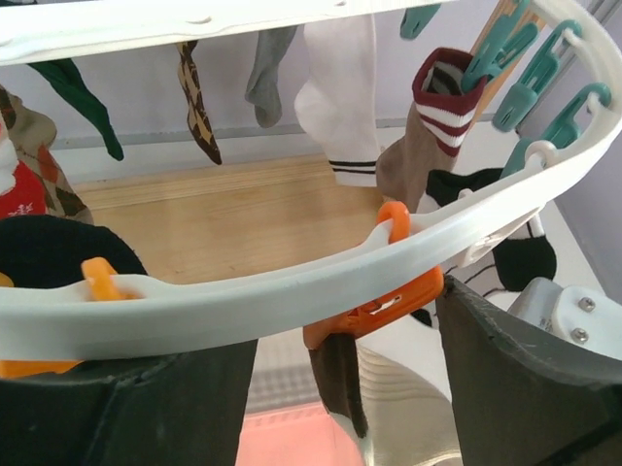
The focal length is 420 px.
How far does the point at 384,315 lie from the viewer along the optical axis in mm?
125

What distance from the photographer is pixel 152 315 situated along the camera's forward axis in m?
0.093

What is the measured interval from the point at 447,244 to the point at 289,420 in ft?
1.530

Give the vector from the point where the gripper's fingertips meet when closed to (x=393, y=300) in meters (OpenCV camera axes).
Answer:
(0.011, 0.002, -0.028)

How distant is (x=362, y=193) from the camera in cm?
69.9

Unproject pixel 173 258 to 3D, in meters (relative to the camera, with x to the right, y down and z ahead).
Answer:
(-0.189, 0.036, 0.602)

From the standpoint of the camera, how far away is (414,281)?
11.8 cm

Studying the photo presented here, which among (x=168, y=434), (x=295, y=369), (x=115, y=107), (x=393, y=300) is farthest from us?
(x=115, y=107)

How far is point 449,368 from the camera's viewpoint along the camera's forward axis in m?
0.124

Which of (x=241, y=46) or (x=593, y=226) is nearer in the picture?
(x=241, y=46)

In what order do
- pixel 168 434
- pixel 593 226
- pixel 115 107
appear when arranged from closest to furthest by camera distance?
pixel 168 434, pixel 115 107, pixel 593 226

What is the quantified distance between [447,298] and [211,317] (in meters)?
0.072

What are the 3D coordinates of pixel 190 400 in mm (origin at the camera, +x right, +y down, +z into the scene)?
(-24, 33, 85)

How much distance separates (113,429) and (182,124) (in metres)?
0.706

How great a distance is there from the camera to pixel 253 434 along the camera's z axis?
1.660 feet

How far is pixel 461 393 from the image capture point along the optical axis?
0.111 metres

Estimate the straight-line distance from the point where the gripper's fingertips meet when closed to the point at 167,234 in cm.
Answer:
51.7

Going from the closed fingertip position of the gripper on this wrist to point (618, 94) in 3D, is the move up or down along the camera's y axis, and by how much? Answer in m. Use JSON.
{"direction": "up", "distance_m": 0.074}

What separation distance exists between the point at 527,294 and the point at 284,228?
1.665 feet

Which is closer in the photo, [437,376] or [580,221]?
[437,376]

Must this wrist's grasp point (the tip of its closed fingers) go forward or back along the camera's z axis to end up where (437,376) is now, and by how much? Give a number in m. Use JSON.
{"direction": "forward", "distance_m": 0.420}

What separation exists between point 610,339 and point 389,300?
0.086 metres

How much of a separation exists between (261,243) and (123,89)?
301mm

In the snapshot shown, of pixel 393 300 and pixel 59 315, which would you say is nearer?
pixel 59 315

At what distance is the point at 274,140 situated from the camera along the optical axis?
29.07 inches

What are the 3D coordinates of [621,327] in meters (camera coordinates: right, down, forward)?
(0.114, 0.035, 0.141)

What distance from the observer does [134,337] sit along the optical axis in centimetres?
9.3
